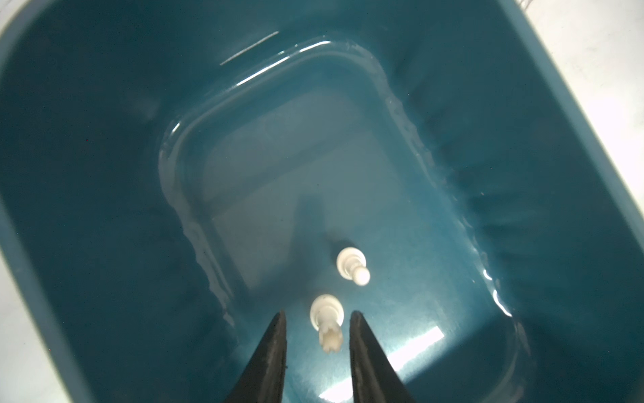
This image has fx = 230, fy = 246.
what is distance of the spot at pixel <123, 214> to the camera
Measure in cm. No need to be exact. Reply in plain English. The camera is separated from the spot at pixel <123, 214> by 9 cm.
What depth would a depth sensor at the camera report for the spot at pixel <339, 170>? Measure in cm. No need to be exact. Reply in plain English. The spot at pixel <339, 170> has a depth from the camera of 13 cm.
What's the distance to the spot at pixel <173, 209> from the camera position? Measure in cm. No need to be exact. Reply in plain English. The z-distance from the camera to the spot at pixel <173, 209> is 12 cm.
Measure the straight-line distance from the spot at pixel <482, 25> to the spot at pixel <339, 170>. Measure in cm. No need to be exact. Reply in plain English. The vector from the spot at pixel <482, 25> to the spot at pixel <339, 170> has a length of 8 cm.
Which of the spot at pixel <348, 219> and the spot at pixel <482, 25> is the camera farther from? Reply in plain English. In this photo, of the spot at pixel <348, 219> and the spot at pixel <482, 25>, the more distant one is the spot at pixel <348, 219>.
In this picture, how far from the camera is the spot at pixel <302, 353>? Measure in cm. No need to be exact. Reply in plain English. The spot at pixel <302, 353> appears at a camera distance of 12 cm.
What's the z-distance of the spot at pixel <509, 205> from the camera? Measure in cm. No need to be exact. Reply in plain English. The camera depth at the spot at pixel <509, 205> is 10 cm.
